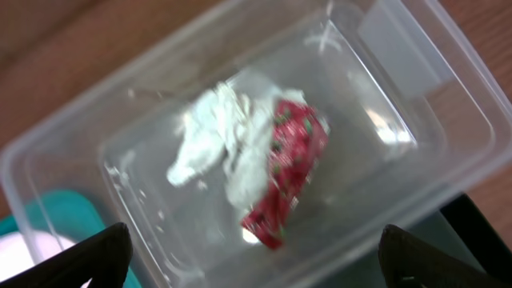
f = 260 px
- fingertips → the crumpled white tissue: 16cm
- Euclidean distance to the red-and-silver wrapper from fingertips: 13cm
